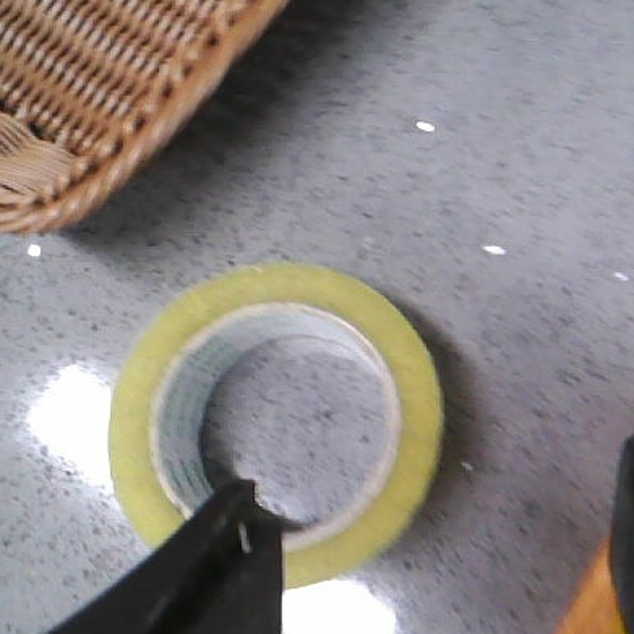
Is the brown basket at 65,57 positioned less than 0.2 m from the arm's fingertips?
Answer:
No.
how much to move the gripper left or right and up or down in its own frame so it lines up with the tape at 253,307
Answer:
0.063 m left, 0.023 m down.
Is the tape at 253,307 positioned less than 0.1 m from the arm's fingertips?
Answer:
No.
